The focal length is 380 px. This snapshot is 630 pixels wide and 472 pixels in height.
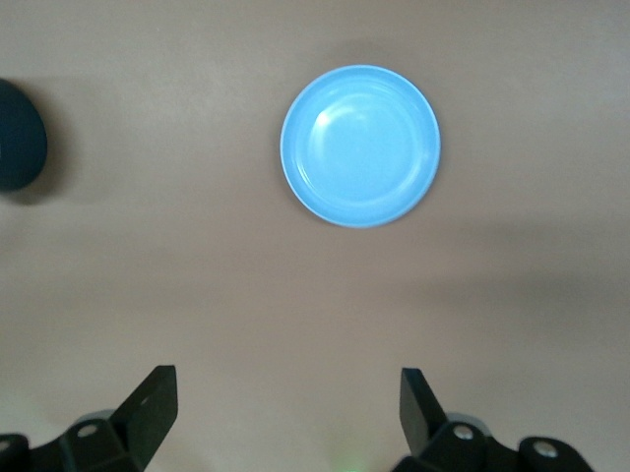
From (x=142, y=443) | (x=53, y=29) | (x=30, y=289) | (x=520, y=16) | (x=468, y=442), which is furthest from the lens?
(x=30, y=289)

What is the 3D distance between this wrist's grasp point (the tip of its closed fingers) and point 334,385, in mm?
462

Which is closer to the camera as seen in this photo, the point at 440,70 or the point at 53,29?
the point at 440,70

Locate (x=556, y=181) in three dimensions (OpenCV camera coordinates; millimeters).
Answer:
(309, -73, 489)

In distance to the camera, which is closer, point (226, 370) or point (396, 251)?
point (396, 251)

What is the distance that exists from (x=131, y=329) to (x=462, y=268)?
1.689 feet

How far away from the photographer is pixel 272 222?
54.0 cm

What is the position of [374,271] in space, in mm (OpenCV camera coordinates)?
(81, 49, 541)

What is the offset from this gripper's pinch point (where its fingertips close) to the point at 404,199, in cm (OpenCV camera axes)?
(12.4, -11.0, 33.4)

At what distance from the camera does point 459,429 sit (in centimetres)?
10.5

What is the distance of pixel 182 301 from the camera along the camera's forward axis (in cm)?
58.4

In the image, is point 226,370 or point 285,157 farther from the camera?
point 226,370

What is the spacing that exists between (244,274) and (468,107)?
0.379 metres

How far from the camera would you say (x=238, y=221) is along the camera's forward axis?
1.788 ft

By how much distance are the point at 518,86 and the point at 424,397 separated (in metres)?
0.471

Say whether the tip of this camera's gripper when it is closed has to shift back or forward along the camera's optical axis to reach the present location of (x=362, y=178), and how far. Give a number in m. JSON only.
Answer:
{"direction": "forward", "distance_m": 0.341}

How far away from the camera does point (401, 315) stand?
21.75 inches

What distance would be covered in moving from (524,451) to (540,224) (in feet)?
1.574

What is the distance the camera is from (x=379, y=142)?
19.41 inches

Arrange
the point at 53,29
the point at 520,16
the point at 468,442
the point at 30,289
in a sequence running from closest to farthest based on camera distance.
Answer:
the point at 468,442, the point at 520,16, the point at 53,29, the point at 30,289

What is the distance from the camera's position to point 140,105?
1.711 feet

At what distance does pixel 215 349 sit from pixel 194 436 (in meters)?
0.174

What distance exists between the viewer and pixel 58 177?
0.558m

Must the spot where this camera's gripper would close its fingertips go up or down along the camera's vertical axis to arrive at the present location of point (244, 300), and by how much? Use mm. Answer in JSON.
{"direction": "down", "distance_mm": 35}

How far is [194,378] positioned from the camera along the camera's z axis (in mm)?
614

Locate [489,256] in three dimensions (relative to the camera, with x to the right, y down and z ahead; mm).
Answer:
(236, 26, 519)

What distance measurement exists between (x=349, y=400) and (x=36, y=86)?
0.649 metres
